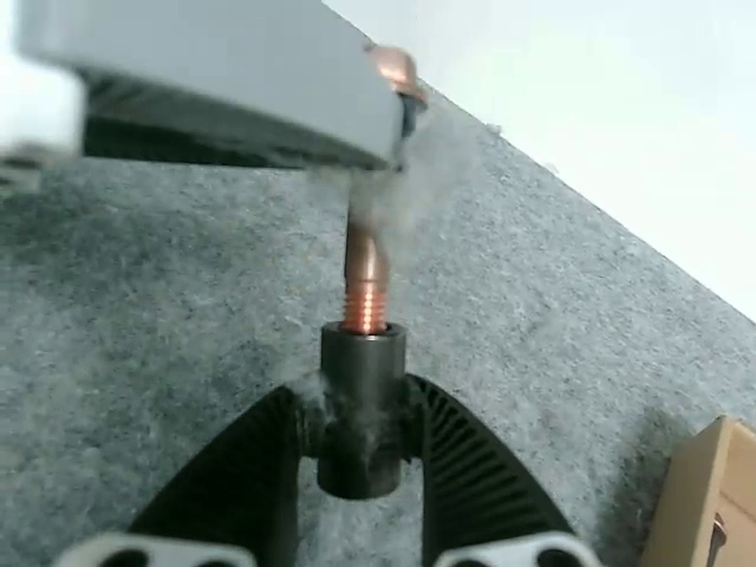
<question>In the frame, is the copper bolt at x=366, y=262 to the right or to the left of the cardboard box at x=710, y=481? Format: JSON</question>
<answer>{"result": "left"}</answer>
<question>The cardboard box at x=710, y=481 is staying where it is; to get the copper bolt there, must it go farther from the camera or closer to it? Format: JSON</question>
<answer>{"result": "farther"}</answer>
